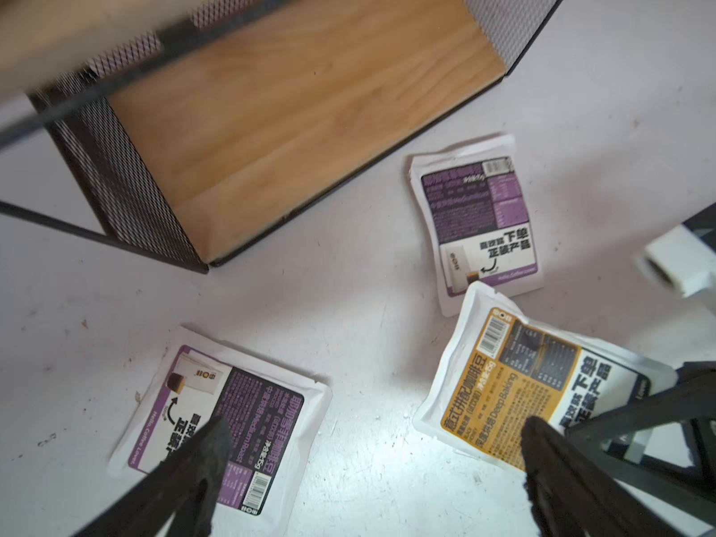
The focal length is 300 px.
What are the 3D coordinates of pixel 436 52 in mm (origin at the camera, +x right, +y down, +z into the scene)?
(67, -171, 248)

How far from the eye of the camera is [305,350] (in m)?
0.230

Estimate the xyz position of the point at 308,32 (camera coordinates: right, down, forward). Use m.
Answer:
(-0.039, -0.175, 0.238)

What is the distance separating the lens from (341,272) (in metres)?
0.238

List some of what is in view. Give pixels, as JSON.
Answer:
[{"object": "purple pouch", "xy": [231, 419]}]

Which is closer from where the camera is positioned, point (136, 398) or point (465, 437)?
point (465, 437)

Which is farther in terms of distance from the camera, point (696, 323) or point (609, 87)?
point (609, 87)

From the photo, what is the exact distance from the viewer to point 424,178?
0.241 metres

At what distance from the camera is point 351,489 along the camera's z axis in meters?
0.222

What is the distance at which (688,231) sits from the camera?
15.0 cm

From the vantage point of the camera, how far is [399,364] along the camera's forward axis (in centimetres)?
23.2

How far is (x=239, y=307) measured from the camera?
0.231 metres

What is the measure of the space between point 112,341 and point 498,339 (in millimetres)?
267

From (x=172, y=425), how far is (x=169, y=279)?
95mm

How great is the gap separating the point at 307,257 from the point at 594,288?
0.243 metres

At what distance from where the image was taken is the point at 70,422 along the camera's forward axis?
0.217 meters

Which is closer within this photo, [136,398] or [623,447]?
[623,447]

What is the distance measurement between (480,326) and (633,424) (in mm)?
90
